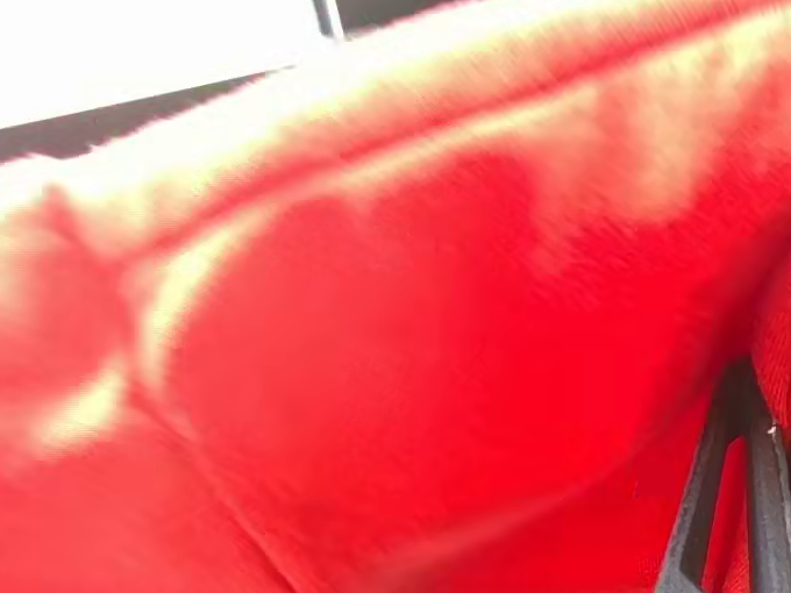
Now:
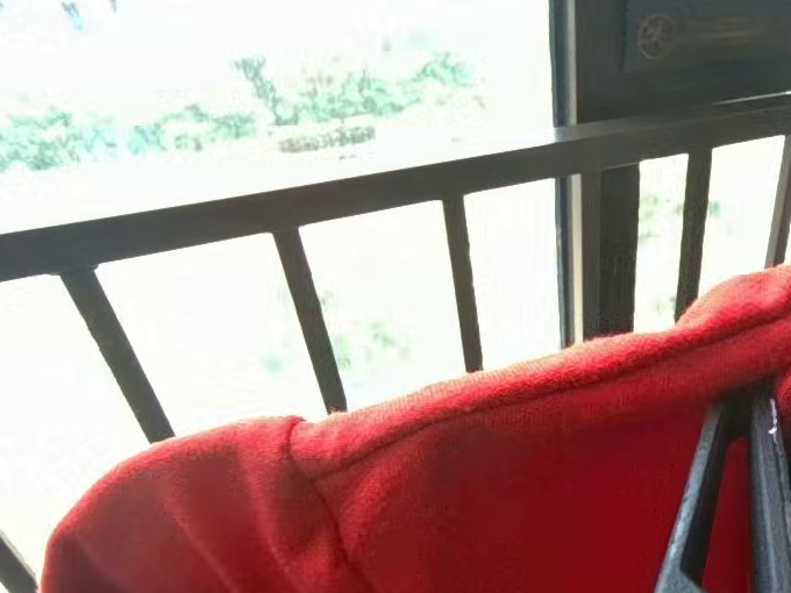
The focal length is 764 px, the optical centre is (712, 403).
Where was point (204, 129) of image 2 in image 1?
out of view
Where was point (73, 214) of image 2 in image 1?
out of view
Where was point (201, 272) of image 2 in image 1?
out of view
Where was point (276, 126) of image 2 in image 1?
out of view
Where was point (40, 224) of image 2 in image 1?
out of view
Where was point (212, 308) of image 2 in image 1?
out of view
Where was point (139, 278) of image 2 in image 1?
out of view
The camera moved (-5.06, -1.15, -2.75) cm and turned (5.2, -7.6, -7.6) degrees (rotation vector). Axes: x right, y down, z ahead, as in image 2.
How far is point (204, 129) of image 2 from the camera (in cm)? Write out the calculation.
In image 1: out of view, so can't triangulate
Depth ≈ 47.7 cm
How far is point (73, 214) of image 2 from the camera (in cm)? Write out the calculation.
In image 1: out of view, so can't triangulate
Depth ≈ 42.5 cm
